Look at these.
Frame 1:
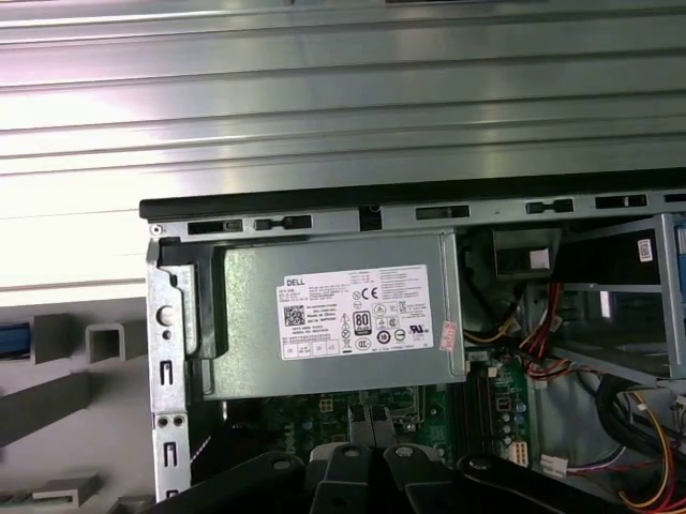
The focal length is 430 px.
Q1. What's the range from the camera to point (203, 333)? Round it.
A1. 0.20 m

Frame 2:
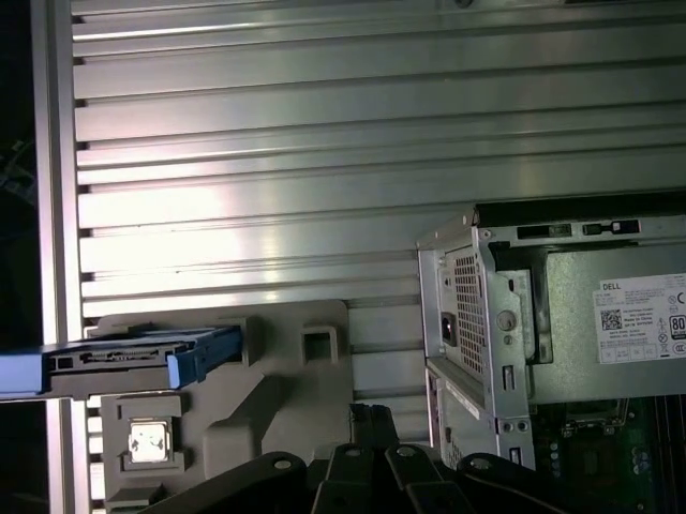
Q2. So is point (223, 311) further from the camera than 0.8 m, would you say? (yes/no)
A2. no

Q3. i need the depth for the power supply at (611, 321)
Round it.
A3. 0.21 m

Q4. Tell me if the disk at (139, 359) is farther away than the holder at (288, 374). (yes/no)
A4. no

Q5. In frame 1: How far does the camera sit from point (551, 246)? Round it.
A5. 0.22 m

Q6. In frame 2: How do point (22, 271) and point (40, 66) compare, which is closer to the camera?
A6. point (40, 66)

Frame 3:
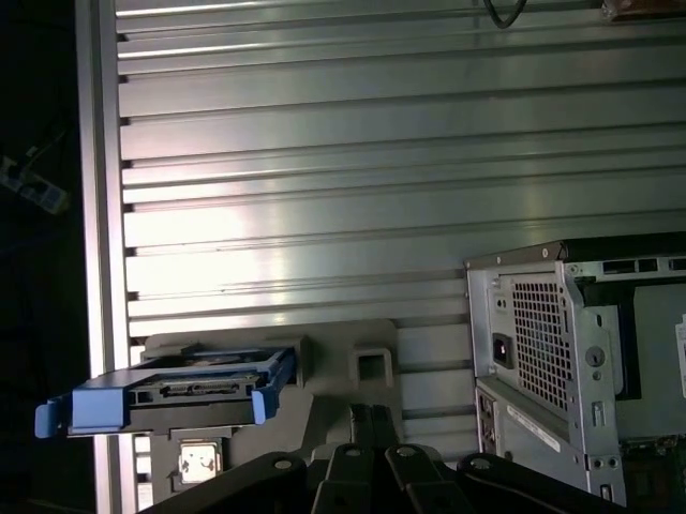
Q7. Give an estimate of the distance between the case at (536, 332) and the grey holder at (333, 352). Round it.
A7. 0.17 m

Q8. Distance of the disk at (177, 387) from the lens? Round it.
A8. 0.22 m

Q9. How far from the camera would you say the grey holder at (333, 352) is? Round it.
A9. 0.37 m

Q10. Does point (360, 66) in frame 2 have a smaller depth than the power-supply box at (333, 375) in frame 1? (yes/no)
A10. no

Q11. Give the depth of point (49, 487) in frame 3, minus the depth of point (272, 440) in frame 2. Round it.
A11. 0.83 m

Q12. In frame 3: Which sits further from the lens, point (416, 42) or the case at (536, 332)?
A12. point (416, 42)

